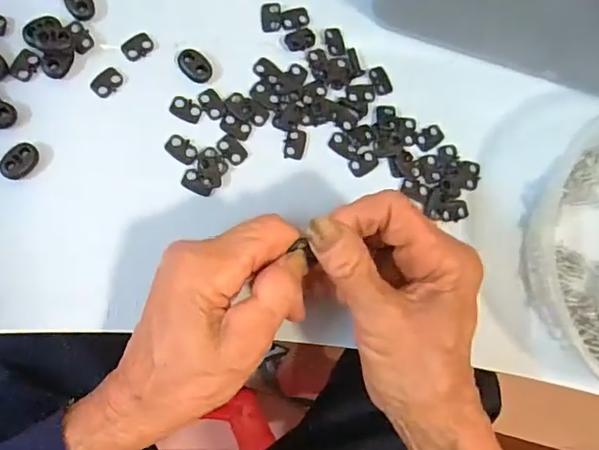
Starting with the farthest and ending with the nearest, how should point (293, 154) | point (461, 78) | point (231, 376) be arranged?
point (461, 78) > point (293, 154) > point (231, 376)

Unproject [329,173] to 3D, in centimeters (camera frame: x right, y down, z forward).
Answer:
(1.7, -3.1, 31.7)

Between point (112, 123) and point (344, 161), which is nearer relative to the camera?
point (112, 123)

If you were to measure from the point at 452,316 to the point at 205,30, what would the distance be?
0.215 m

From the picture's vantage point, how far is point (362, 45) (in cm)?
33.7

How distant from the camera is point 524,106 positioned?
359 millimetres

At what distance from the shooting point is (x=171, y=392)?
0.217 metres

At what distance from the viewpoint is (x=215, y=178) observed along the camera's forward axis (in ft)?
0.964

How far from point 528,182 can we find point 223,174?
0.628 feet

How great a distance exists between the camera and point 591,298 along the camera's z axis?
1.105 feet

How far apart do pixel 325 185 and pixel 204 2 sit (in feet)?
0.438

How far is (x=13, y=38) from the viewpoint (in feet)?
0.898

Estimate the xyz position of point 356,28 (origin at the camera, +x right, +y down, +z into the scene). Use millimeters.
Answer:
(33, -121, 337)

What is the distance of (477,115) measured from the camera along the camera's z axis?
352 mm

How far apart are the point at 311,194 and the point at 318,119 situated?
47 millimetres

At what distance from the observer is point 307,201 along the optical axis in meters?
0.310

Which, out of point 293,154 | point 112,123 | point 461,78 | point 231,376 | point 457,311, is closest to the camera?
point 231,376

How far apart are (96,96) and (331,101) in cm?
14.0

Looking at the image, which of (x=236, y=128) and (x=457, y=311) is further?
(x=236, y=128)

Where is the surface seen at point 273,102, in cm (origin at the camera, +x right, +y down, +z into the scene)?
(-1.7, -7.3, 31.5)

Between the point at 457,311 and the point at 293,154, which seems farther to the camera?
the point at 293,154

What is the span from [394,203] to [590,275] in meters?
0.168

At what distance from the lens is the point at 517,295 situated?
13.22 inches
